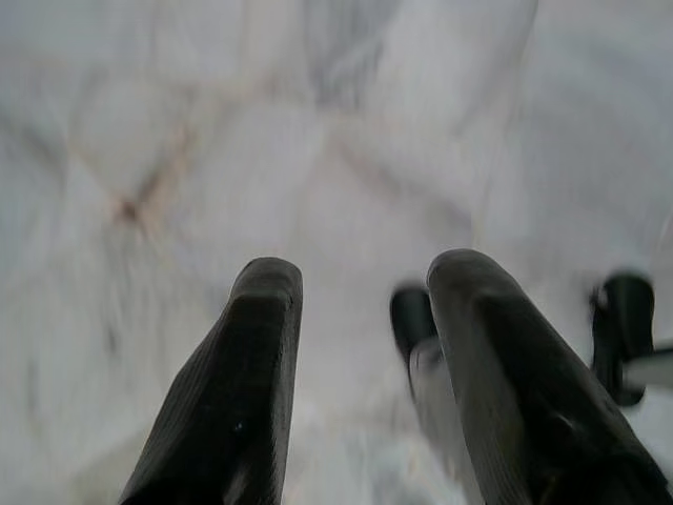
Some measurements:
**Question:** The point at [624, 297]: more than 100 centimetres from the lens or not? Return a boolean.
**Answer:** false

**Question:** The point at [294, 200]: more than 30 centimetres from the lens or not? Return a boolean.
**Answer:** true

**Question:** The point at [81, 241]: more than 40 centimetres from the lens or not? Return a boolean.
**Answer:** true

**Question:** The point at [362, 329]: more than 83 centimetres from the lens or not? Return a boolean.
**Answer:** false

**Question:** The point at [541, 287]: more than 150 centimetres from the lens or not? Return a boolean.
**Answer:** false

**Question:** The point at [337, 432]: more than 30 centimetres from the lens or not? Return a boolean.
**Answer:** true

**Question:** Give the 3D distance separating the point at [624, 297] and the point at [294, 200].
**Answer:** 47.4 centimetres

